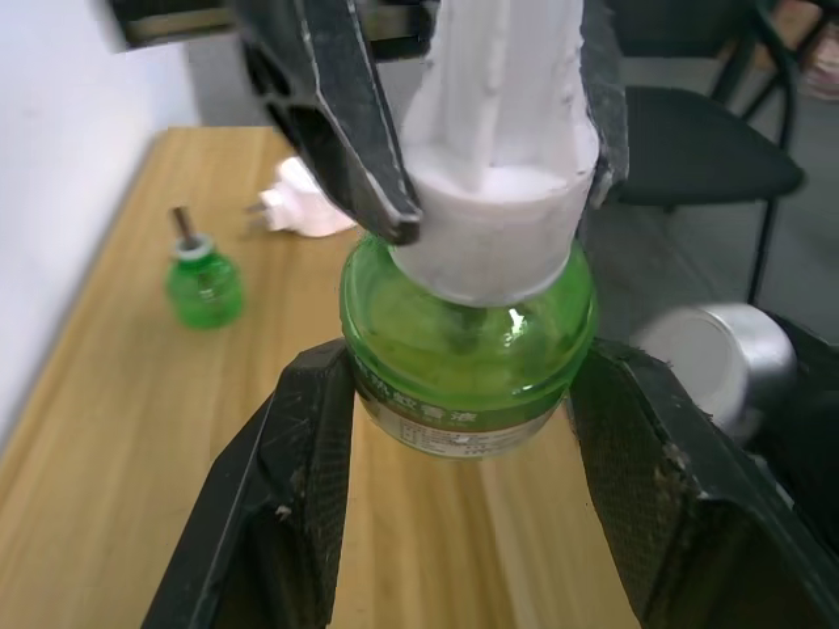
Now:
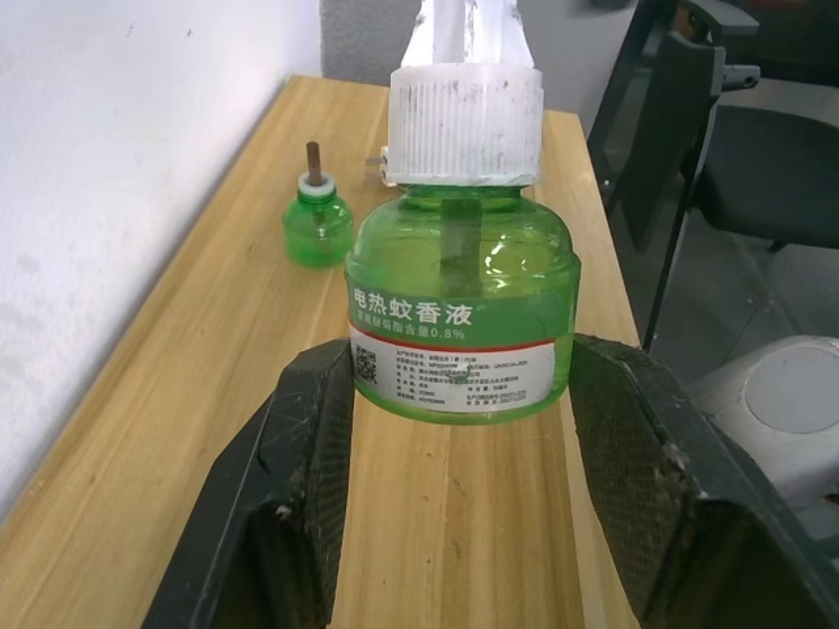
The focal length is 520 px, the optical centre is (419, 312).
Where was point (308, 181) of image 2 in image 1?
[183, 246]
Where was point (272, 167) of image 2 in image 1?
[152, 229]
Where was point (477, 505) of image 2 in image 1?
[402, 538]
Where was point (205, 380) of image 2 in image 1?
[105, 471]
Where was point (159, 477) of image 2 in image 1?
[65, 588]
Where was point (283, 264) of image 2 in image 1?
[176, 330]
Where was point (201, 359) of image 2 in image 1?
[99, 449]
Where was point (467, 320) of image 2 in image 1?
moved
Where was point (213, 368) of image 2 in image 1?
[113, 456]
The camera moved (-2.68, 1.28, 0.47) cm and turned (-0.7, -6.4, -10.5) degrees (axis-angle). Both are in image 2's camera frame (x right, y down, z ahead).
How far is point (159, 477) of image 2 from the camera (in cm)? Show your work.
Same point in image 1: (65, 588)
Lens distortion: small
Without the rotation = (65, 588) rotated by (0.7, 6.4, 10.5) degrees = (106, 502)
Shift in x = 106 - 159 = -53 px
Pixels from centre = 106 - 419 = -313 px
Depth = (focal length * move right - pixels from centre * move ahead) / shift = (520 * (-2.68) - (-313) * 0.47) / (-53) = (-1393.6 - (-147.11)) / (-53) = -1246.49 / (-53) = 23.5 cm
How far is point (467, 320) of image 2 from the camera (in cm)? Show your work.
Same point in image 1: it moved, so can't triangulate
Estimated depth ~ 8.1 cm
